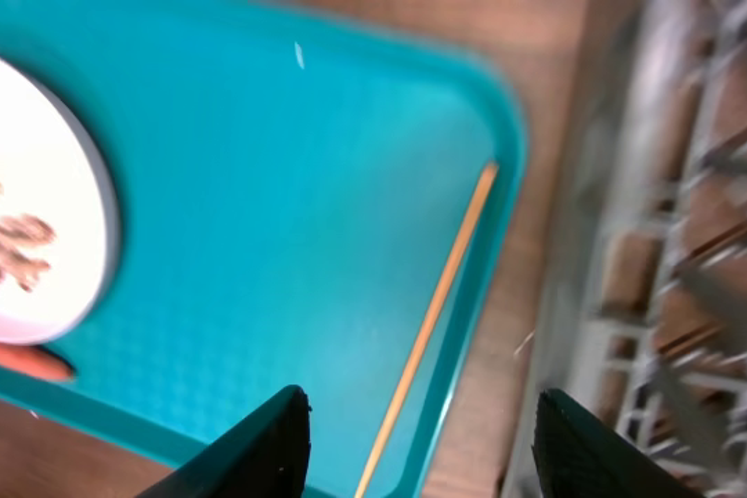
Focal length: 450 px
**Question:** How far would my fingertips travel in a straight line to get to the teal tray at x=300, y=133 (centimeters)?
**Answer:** Roughly 19.0 cm.

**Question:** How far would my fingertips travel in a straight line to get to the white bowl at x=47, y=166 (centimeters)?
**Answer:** Roughly 30.5 cm.

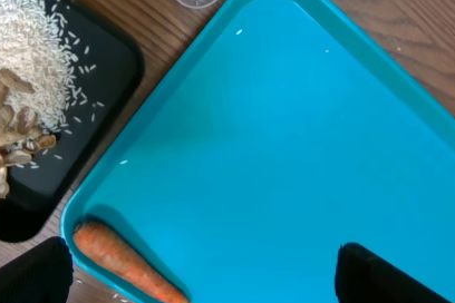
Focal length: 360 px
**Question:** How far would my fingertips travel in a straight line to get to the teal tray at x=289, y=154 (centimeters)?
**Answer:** Roughly 23.5 cm.

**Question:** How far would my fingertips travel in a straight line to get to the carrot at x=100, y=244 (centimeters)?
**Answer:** Roughly 22.6 cm.

